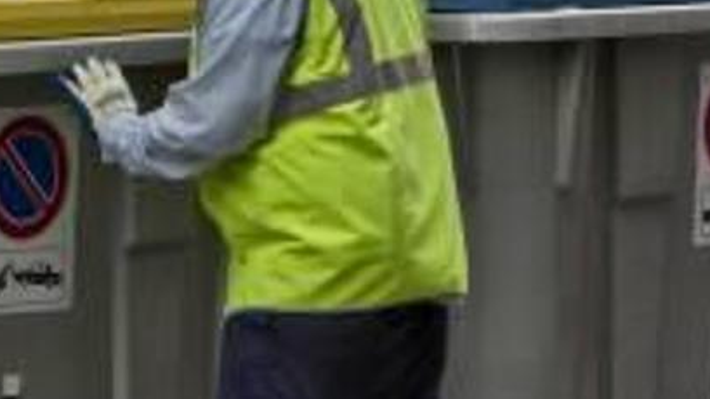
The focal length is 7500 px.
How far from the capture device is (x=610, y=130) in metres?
14.0

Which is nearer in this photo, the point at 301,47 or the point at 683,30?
the point at 301,47

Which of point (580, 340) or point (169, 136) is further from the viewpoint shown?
point (580, 340)

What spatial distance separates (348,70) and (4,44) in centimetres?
63

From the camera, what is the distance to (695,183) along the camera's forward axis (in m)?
14.5

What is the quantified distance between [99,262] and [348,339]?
908mm

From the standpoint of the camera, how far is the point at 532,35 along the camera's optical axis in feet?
44.0

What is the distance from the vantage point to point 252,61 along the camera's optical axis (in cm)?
1164

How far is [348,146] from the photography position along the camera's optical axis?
11.8m

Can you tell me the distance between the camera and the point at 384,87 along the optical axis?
1185 centimetres

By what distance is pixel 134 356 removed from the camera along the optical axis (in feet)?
42.0

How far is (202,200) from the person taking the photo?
12406mm

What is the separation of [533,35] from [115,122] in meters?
1.67

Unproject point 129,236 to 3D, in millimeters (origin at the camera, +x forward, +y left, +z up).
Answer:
(12703, 382, -63)

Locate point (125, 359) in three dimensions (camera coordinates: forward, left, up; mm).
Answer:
(12780, 390, -274)

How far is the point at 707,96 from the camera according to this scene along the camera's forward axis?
14423 millimetres

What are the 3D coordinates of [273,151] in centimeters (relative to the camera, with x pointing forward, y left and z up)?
(1179, 13, 8)

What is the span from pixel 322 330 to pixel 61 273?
83cm

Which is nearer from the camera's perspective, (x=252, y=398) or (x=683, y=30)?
(x=252, y=398)

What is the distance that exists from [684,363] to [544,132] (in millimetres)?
996

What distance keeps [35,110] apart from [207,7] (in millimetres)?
619
